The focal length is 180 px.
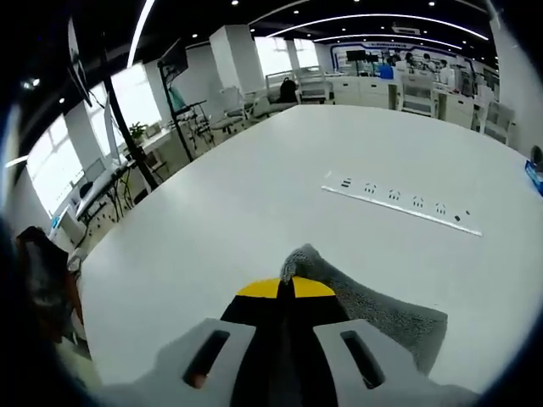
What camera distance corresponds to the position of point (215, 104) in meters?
3.954

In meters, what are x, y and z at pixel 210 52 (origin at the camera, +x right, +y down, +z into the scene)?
(-1.848, -3.843, 3.297)

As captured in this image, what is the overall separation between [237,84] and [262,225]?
4057 mm

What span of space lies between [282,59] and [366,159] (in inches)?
233.66

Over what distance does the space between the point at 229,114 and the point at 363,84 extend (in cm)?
212.0

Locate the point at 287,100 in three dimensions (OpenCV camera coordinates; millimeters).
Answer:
(90, -1358, 2230)

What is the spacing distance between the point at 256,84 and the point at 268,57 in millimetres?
1607

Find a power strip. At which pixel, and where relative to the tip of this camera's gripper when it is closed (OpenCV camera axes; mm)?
(398, 204), offset (166, -45, 102)

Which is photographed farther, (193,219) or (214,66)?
(214,66)

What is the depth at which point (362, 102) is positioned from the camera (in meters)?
1.964

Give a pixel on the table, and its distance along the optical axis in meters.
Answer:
[238,195], 0.335 meters

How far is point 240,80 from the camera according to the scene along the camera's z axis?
3.248m

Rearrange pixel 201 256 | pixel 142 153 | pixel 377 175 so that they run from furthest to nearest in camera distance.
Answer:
pixel 142 153, pixel 377 175, pixel 201 256

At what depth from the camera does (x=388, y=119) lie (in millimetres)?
514

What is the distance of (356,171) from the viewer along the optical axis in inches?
12.38

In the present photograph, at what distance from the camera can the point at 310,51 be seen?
4776 mm

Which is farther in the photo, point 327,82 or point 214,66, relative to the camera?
point 214,66

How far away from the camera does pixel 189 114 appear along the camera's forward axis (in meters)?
1.765

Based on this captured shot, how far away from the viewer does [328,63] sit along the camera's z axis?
5176 mm
